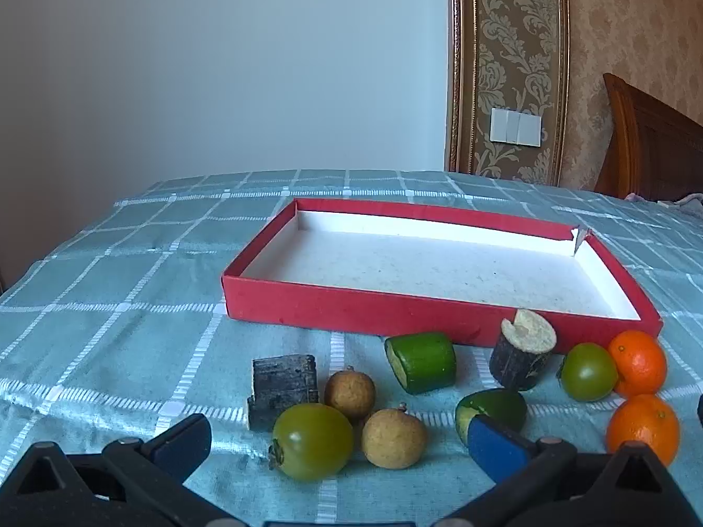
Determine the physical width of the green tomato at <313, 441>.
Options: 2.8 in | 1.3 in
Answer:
1.3 in
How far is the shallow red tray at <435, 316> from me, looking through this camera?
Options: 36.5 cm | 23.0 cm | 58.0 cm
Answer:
23.0 cm
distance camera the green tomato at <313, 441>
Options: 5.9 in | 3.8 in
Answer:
5.9 in
